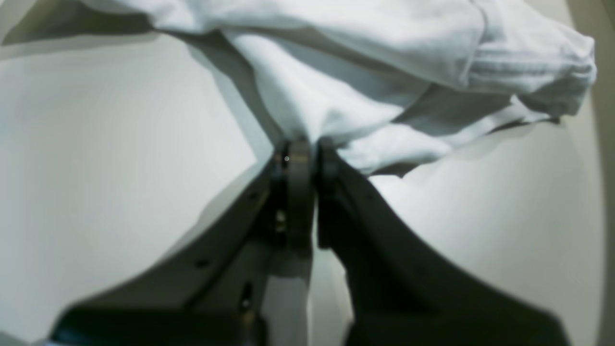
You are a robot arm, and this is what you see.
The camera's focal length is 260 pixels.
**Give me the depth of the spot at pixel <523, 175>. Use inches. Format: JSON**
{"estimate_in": 6.2}

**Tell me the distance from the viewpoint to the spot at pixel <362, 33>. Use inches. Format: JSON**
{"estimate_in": 4.6}

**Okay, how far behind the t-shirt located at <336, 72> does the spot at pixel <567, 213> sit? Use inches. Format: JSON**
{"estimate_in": 1.2}

